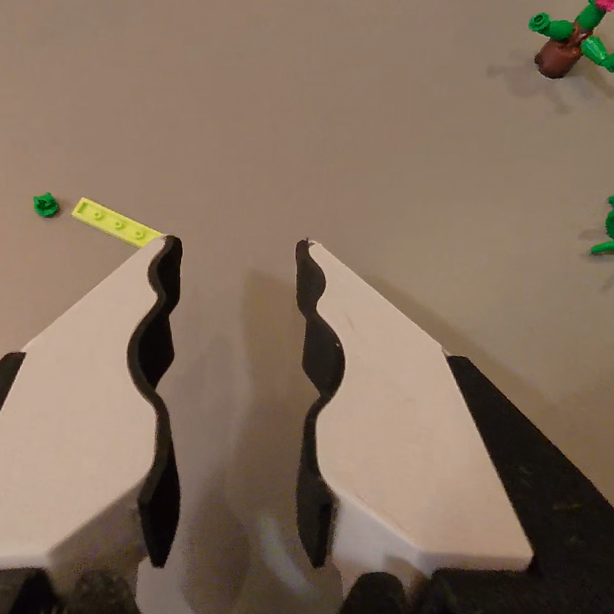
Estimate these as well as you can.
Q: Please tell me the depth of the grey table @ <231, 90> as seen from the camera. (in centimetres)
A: 21.4 centimetres
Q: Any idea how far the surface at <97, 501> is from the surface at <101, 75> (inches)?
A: 7.4 inches
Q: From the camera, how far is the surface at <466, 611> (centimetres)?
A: 6.2 centimetres
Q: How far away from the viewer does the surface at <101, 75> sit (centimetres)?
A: 20.2 centimetres
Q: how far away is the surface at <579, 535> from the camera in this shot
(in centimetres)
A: 7.1 centimetres
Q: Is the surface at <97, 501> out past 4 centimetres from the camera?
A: yes
